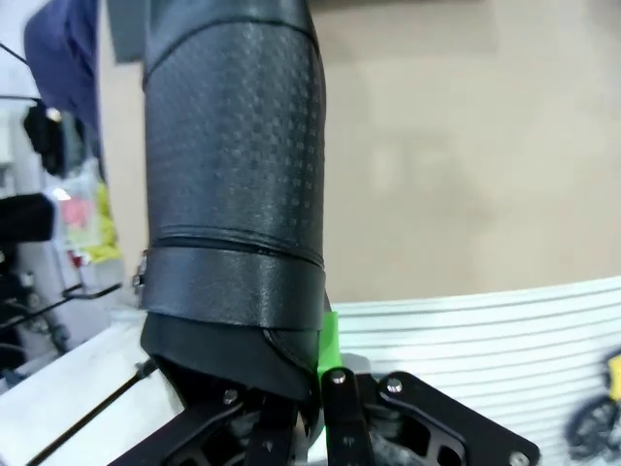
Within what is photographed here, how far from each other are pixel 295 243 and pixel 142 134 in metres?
0.424

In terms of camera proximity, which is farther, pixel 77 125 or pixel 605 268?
pixel 77 125

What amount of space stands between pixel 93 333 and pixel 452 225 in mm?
2219

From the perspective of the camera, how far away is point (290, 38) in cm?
10.2

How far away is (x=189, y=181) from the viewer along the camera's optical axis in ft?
0.327

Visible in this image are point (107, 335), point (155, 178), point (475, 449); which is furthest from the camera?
point (107, 335)

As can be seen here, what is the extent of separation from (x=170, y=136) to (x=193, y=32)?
39 millimetres

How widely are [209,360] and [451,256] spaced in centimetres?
33.9

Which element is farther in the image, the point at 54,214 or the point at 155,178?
the point at 54,214

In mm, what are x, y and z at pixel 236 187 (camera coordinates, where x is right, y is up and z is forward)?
(-22, 15, 99)

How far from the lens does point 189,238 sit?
9.8 centimetres

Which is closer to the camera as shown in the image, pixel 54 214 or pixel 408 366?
pixel 408 366

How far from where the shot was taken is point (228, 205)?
9.8 centimetres

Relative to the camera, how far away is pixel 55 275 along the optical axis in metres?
1.780

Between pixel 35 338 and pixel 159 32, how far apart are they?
120.15 inches

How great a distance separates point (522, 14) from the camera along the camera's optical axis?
11.46 inches

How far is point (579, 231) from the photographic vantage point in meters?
0.332

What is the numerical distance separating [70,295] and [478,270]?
6.393 feet

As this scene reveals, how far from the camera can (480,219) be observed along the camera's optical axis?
0.360m

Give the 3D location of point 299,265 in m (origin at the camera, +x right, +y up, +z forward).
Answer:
(-0.004, -0.008, 0.107)

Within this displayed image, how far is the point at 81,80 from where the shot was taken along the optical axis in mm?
752

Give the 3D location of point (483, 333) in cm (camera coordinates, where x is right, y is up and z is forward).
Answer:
(28.3, -15.7, 52.6)

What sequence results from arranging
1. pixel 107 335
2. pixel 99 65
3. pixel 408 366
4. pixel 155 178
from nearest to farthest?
1. pixel 155 178
2. pixel 99 65
3. pixel 408 366
4. pixel 107 335
